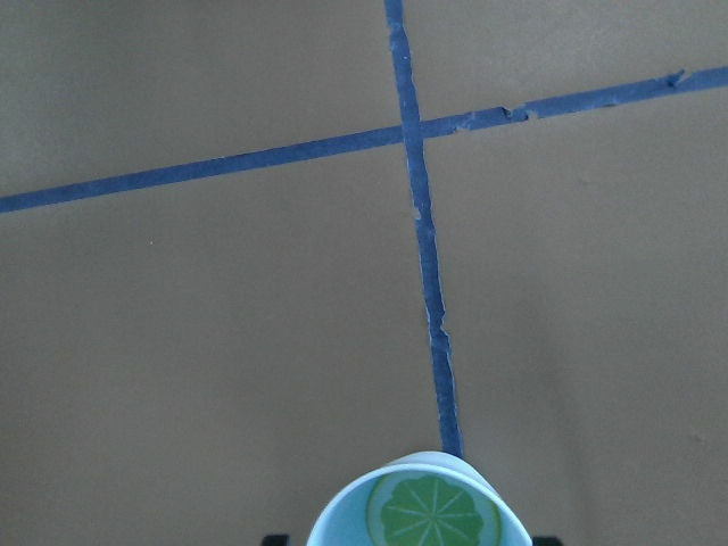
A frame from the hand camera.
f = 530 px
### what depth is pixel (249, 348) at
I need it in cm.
I'd estimate 27.4 centimetres.

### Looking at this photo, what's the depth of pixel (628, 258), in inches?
9.7 inches.

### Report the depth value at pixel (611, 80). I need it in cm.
26.1 centimetres or so.

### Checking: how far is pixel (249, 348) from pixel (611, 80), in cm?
roughly 22.7 centimetres

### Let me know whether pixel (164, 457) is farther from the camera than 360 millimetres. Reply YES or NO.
NO

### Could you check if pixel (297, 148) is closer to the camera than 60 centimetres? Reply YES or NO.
YES

